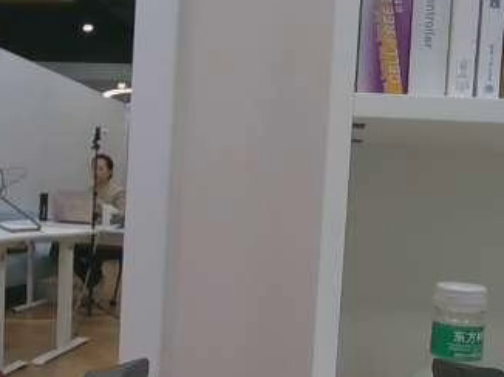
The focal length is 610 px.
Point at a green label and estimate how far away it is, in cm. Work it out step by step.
Position in the image: (452, 342)
Edge pixels: (430, 339), (482, 344)
Size in pixels = √((482 - 430)² + (344 - 339)²) = 52 px
True size ≈ 4.0 cm
Distance = focal length · true size / size in pixels = 610 · 4.0 / 52 = 46.9 cm
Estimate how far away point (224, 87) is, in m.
0.721
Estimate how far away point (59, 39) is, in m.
6.543
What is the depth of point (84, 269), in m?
4.790
